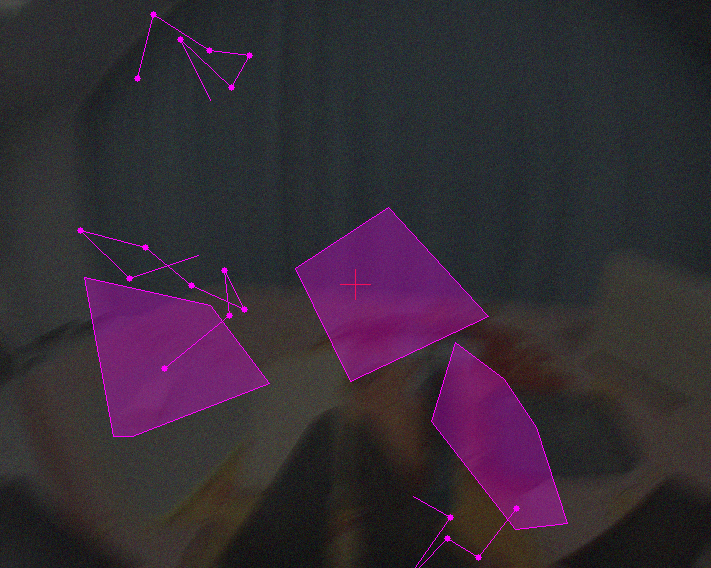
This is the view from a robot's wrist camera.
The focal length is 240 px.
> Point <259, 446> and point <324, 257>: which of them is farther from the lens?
Point <324, 257>, I'd say.
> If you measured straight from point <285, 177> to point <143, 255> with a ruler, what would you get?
That's roughly 1503 millimeters.
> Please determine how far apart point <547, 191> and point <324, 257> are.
1029 millimeters
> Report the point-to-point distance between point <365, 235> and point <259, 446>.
approx 1033 millimeters
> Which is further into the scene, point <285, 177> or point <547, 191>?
Point <285, 177> sits farther back.
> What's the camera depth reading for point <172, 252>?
1407 millimeters.
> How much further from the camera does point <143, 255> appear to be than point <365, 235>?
About 443 millimeters.
